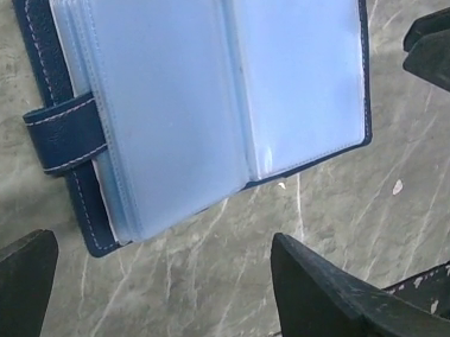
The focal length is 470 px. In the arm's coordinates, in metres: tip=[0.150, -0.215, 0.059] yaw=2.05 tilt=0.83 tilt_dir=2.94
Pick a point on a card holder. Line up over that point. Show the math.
Card holder: at (220, 67)
Where the gripper would land: (132, 217)
Gap right in the image ≈ 0.042 m
Gap up in the image ≈ 0.055 m
Image right, in the arm's axes = (cos(yaw), sin(yaw)) = (cos(2.05), sin(2.05)) = (-0.461, 0.887)
Image up, in the arm's axes = (-sin(yaw), cos(yaw)) = (-0.887, -0.461)
Move = gap right × image right + gap up × image up = 0.042 × (-0.461, 0.887) + 0.055 × (-0.887, -0.461) = (-0.068, 0.012) m
New position = tip + move = (0.150, -0.215) + (-0.068, 0.012) = (0.082, -0.203) m
Length of the move = √((-0.068)² + 0.012²) = 0.069 m
Already lined up (within 0.02 m)? 0.069 ≥ 0.02, so no
